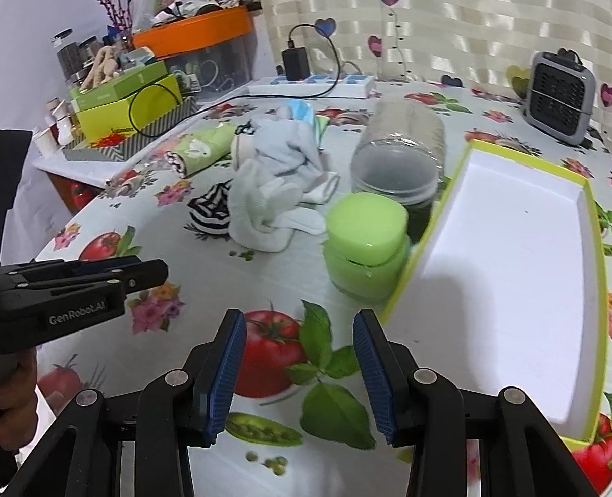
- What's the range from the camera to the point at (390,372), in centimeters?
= 8.1
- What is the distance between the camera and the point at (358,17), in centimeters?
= 50.2
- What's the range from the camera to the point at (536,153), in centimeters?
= 32.9
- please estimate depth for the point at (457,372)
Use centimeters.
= 16.6
